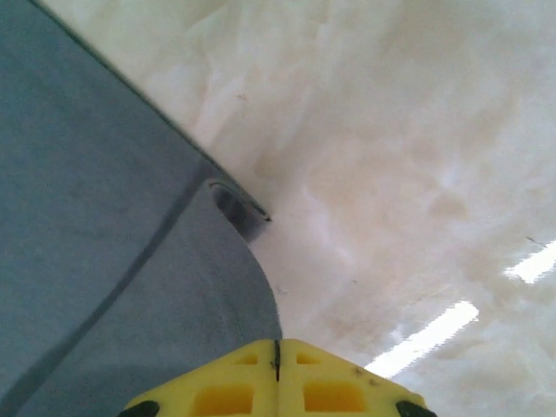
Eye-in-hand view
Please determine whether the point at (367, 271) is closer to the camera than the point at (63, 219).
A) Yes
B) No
A) Yes
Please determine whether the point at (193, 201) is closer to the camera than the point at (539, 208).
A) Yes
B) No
B) No
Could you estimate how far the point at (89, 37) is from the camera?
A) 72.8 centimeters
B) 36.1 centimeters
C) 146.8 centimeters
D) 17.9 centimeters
D) 17.9 centimeters
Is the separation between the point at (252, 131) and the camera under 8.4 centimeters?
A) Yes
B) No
B) No
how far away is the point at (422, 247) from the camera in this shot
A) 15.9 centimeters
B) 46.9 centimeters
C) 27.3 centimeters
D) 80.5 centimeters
A) 15.9 centimeters
